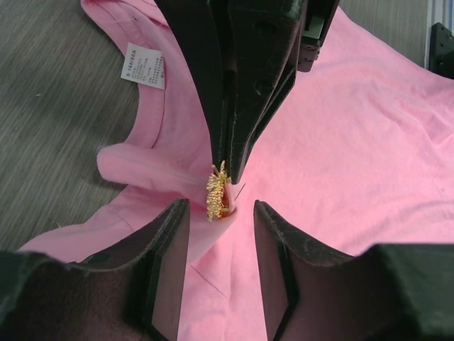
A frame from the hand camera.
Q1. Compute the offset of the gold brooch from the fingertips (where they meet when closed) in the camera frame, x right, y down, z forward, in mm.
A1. (-2, 4, 21)

